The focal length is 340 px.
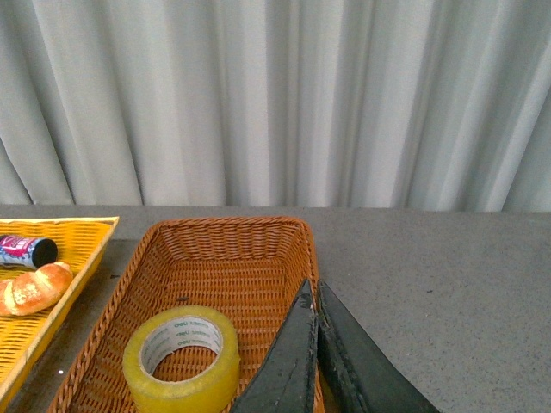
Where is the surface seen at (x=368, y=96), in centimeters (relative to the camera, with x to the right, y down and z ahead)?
(17.2, -21.3, 63.9)

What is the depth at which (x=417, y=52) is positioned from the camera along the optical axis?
0.562m

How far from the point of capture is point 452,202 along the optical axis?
710mm

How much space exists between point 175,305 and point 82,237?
214mm

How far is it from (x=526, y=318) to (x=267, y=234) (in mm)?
373

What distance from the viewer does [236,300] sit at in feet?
1.533

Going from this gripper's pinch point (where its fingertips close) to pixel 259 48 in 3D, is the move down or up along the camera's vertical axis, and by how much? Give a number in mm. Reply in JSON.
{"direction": "up", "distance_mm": 291}

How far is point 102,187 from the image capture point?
69.2 centimetres

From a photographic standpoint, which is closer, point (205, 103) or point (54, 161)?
point (205, 103)

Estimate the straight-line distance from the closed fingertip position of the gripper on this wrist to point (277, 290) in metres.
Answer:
0.392

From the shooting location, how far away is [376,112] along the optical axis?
644mm

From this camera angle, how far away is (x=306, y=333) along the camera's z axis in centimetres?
7.5

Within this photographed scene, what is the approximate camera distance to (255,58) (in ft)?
1.886

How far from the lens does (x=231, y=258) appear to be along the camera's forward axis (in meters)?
0.543

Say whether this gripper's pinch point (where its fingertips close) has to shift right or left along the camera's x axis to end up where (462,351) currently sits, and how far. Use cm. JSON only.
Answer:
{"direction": "right", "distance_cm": 21.7}

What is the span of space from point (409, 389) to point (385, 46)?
2.080ft

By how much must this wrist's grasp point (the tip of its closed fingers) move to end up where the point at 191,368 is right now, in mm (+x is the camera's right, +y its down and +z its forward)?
(-103, 155, 283)

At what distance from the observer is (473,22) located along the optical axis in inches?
21.70

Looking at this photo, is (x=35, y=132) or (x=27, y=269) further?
(x=35, y=132)

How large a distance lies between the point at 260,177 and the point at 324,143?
14.3 cm

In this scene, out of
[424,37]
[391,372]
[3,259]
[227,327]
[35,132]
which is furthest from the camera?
[35,132]

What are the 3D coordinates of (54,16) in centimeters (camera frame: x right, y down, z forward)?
(-33.1, -29.1, 50.9)

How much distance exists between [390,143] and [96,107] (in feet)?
1.756

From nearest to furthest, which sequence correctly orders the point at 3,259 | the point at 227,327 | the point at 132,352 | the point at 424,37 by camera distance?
the point at 132,352
the point at 227,327
the point at 3,259
the point at 424,37

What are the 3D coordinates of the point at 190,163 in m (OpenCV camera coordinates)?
(-0.164, -0.092, 0.661)

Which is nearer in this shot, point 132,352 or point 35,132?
point 132,352

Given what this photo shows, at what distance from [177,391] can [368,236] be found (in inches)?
16.95
